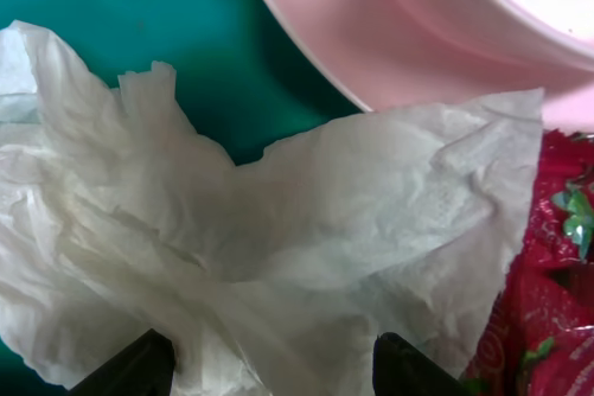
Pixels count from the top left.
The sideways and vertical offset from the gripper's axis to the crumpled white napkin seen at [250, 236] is zero centimetres left and three centimetres up.
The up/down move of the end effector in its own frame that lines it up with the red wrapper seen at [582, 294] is three centimetres up.
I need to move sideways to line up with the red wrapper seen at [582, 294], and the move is six centimetres right.
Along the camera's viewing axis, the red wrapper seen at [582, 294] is seven centimetres out.
